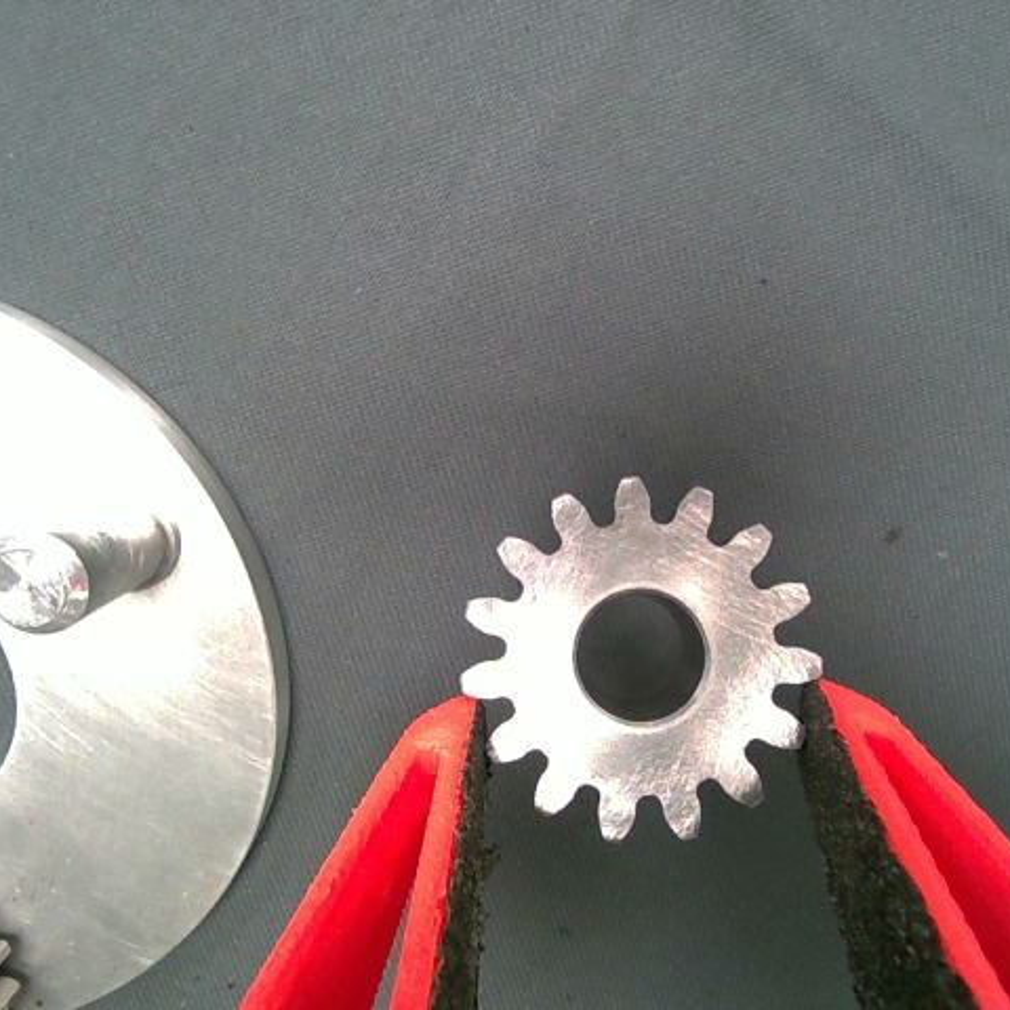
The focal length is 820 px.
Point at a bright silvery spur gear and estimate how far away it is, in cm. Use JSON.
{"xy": [640, 556], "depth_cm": 9.3}
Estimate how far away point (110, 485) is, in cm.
12.6
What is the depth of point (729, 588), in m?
0.093
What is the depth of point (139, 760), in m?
0.136
